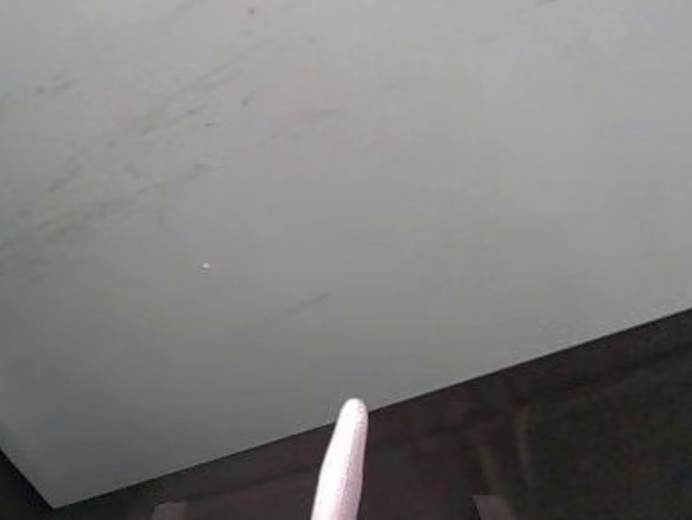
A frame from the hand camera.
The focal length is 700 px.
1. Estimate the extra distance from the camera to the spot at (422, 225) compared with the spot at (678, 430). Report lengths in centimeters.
38.0 cm
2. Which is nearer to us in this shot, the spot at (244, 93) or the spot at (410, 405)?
The spot at (410, 405)
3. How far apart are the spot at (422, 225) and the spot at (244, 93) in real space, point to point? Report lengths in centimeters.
22.3 cm
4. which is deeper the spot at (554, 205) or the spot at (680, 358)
The spot at (554, 205)
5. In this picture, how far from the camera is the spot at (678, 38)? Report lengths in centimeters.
63.6 cm
